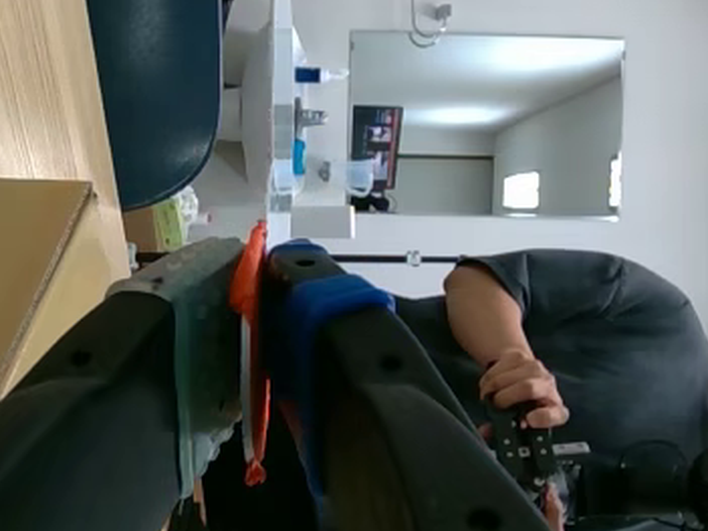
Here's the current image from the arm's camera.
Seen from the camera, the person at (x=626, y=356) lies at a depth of 41.9 in.
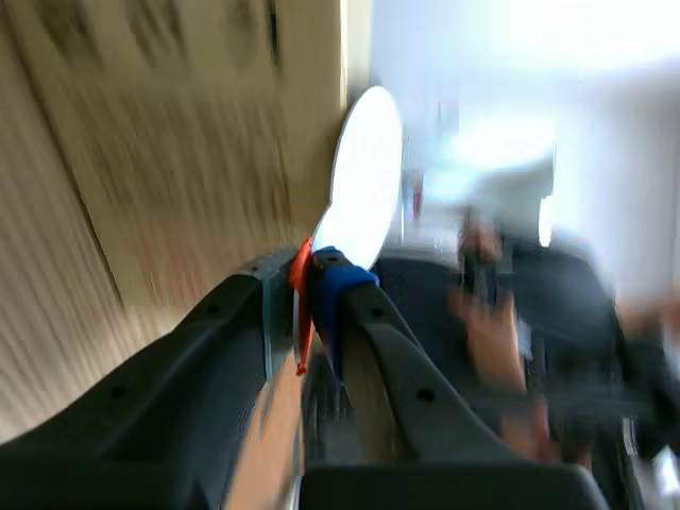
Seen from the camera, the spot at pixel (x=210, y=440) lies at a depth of 2.9 in.
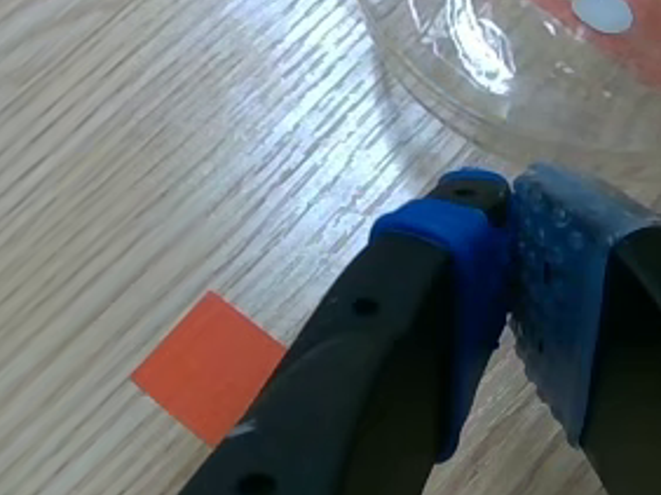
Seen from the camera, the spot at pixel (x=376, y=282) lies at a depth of 3.9 in.
